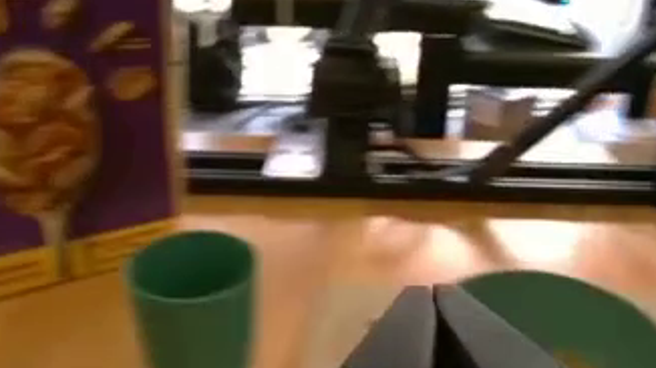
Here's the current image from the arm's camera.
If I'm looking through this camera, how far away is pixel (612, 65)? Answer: 643 millimeters.
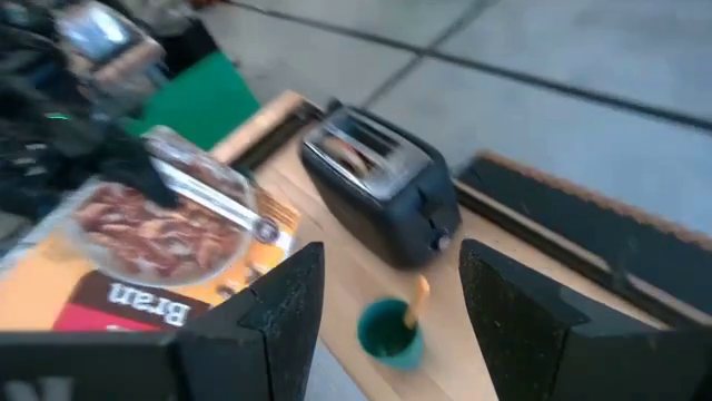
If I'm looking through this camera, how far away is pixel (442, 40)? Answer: 2453 millimeters.
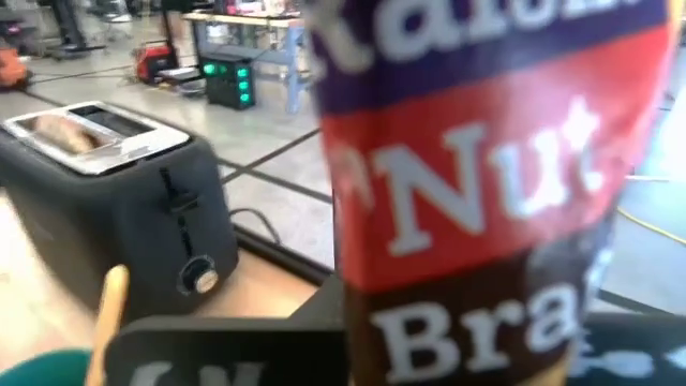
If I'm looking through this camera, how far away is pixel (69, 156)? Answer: 296 millimeters.
